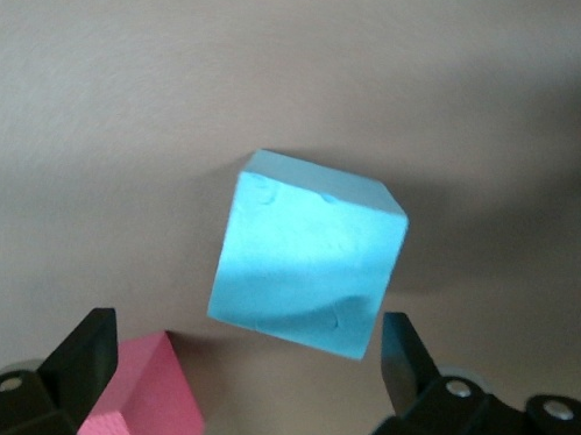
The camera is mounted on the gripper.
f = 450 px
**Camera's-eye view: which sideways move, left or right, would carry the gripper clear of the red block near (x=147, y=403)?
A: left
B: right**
B

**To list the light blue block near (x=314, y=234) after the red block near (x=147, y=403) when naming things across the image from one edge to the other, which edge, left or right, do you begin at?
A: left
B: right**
A

